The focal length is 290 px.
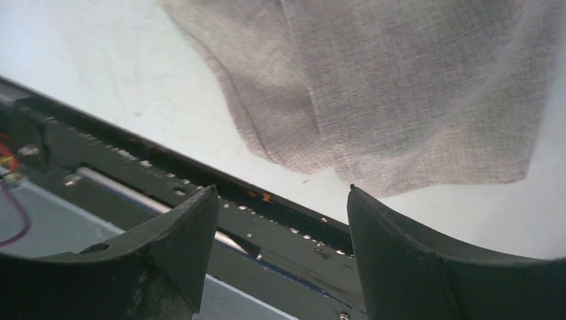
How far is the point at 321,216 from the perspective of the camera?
10.15 inches

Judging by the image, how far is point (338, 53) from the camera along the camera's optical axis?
0.547 feet

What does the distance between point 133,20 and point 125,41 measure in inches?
0.83

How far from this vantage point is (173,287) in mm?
91

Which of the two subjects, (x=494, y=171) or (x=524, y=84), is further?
(x=494, y=171)

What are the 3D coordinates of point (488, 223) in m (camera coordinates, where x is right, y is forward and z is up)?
(0.150, 0.210, -0.046)

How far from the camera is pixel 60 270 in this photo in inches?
1.79

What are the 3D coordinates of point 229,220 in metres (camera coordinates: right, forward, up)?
(-0.057, 0.292, -0.061)

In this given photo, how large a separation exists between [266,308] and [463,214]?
0.784 feet

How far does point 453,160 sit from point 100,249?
8.15 inches

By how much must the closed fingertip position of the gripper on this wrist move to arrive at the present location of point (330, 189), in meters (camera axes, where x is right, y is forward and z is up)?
(0.039, 0.091, -0.007)

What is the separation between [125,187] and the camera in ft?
1.06

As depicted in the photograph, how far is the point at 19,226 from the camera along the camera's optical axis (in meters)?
0.44

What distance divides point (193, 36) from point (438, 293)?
22.2 cm

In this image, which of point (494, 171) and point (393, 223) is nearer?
point (393, 223)

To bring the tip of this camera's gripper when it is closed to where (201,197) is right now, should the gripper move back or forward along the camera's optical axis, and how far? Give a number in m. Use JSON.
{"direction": "back", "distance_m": 0.022}

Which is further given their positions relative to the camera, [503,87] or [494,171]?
[494,171]

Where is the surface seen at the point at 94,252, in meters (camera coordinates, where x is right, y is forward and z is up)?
(-0.047, 0.070, -0.023)

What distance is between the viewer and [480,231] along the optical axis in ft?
0.70

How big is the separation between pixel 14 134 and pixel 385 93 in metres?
0.41

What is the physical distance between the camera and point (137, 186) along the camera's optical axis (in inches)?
12.40

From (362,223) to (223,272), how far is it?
25.2 centimetres

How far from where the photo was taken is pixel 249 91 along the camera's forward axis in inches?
8.01

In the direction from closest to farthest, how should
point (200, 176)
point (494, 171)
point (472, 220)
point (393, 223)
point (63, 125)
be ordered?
point (393, 223)
point (494, 171)
point (472, 220)
point (200, 176)
point (63, 125)

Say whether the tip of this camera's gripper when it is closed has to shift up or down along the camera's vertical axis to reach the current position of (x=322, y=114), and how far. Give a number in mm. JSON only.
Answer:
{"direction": "up", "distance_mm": 44}

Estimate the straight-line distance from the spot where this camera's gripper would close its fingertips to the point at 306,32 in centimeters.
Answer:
9.6

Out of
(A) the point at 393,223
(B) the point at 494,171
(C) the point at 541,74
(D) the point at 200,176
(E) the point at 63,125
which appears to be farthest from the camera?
(E) the point at 63,125
